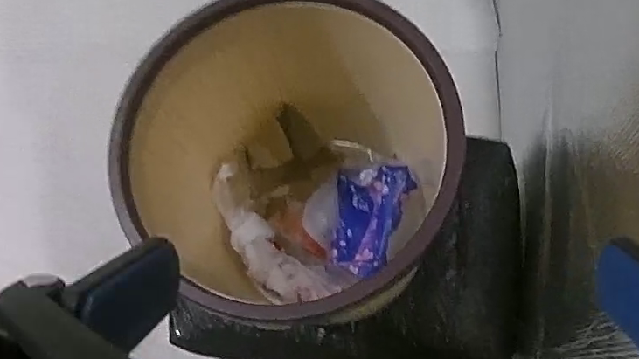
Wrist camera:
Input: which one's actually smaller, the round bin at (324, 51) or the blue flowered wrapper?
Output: blue flowered wrapper
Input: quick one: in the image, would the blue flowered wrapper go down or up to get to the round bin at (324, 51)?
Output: up
